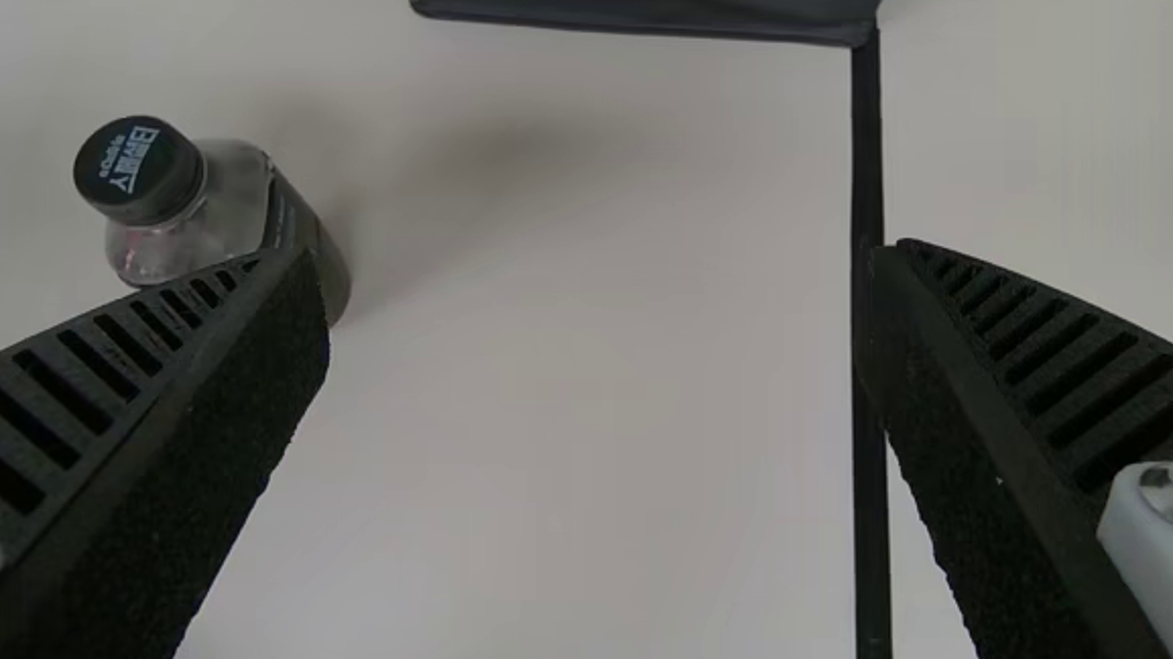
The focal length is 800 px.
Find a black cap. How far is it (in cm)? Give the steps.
Position in the image: (139, 169)
Opposite edges: (96, 135), (181, 208)
Apparent size = √((181 − 96)² + (208 − 135)²) = 112 px
Actual size ≈ 4.1 cm
Distance = focal length × actual size ÷ apparent size = 800 × 4.1 ÷ 112 = 29.3 cm
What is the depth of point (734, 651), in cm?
37.8
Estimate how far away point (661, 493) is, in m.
0.406
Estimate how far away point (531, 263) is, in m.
0.452
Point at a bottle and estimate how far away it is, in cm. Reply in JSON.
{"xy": [188, 206], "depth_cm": 30.3}
